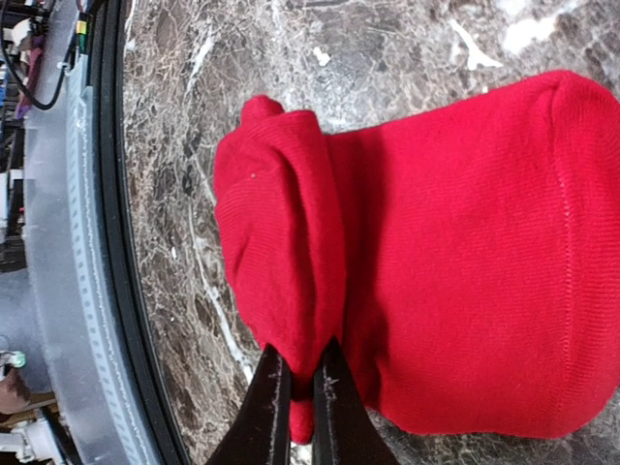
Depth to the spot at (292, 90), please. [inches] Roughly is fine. 4 inches.
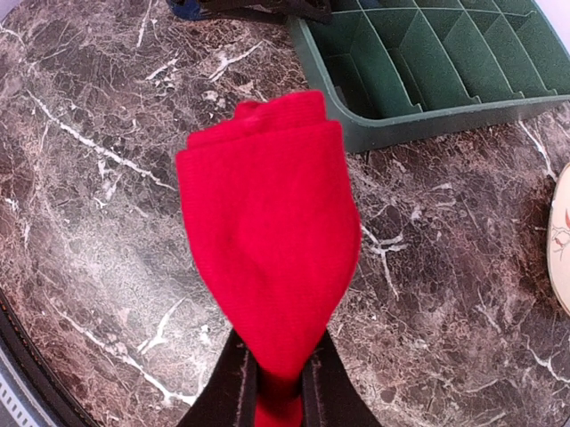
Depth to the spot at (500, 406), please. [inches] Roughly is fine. 9 inches.
